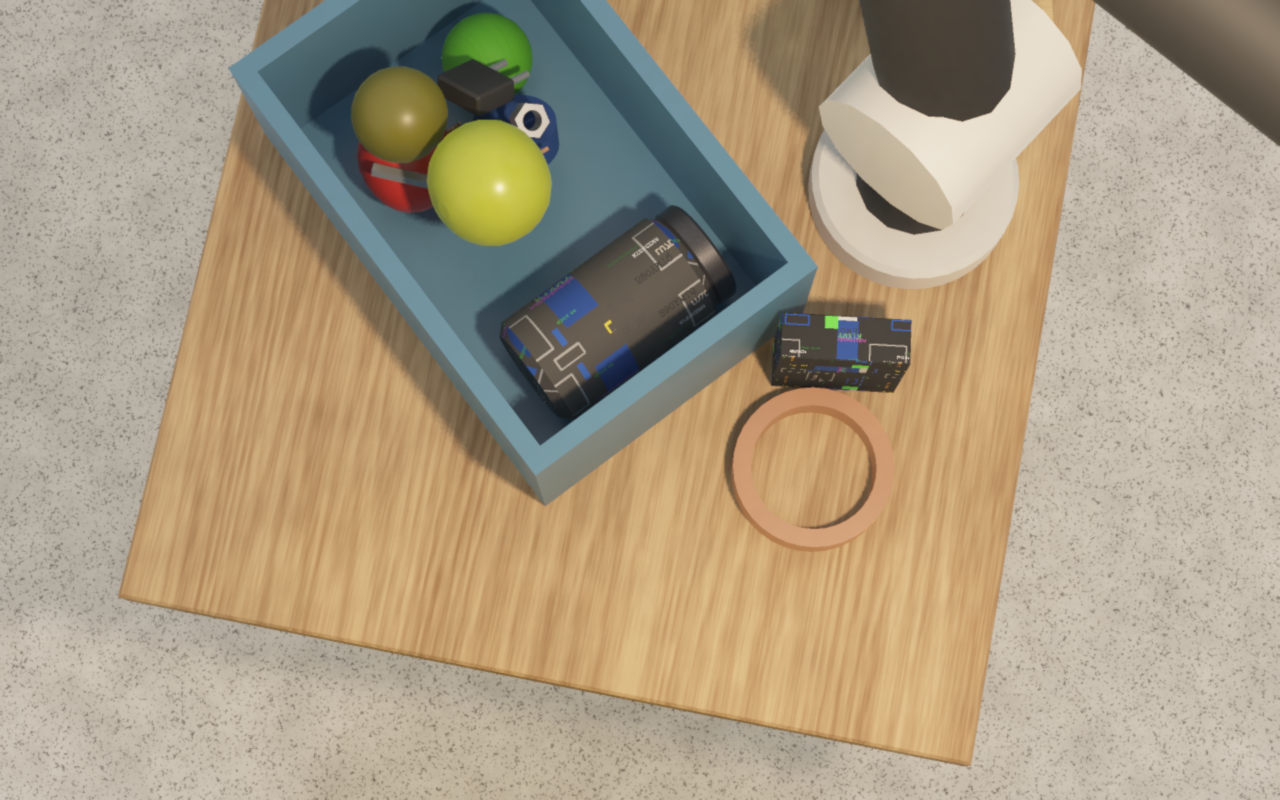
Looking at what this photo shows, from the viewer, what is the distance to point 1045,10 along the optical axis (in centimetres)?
130.2

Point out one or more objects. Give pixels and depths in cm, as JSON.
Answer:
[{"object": "nut", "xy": [539, 118], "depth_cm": 124.2}]

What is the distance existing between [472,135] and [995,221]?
330mm

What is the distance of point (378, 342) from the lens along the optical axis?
130.1cm

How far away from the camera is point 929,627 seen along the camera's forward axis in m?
1.266

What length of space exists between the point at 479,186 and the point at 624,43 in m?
0.124

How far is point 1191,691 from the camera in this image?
82.09 inches

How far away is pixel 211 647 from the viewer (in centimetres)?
209.5

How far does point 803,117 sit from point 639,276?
0.587 ft

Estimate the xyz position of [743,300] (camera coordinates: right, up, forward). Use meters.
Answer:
(0.059, 0.056, 1.182)

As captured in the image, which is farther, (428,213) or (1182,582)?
(1182,582)

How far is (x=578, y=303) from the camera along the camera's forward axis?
1.229 meters

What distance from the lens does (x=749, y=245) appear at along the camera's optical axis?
4.088 ft

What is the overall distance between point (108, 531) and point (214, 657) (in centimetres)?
17.0

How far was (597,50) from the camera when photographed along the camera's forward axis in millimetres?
1265

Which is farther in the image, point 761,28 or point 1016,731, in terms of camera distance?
point 1016,731

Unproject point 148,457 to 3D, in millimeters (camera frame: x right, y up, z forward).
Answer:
(-503, -59, 2132)

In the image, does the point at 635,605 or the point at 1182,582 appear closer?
the point at 635,605
